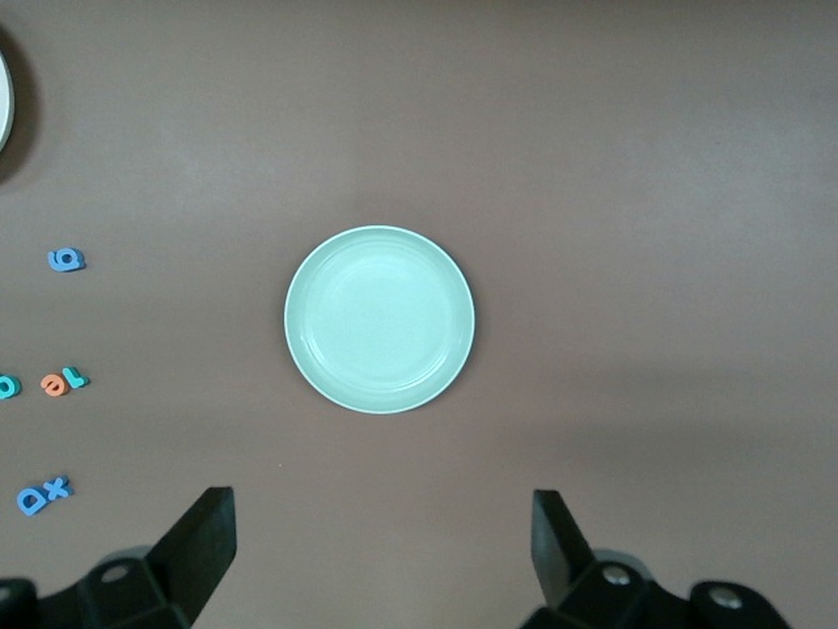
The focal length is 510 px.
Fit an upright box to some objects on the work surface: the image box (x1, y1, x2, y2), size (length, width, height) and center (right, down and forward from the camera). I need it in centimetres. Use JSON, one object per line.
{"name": "turquoise plate", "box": [284, 225, 475, 414], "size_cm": [19.4, 19.3, 2.1], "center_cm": [-4.2, 0.7, 54.2]}

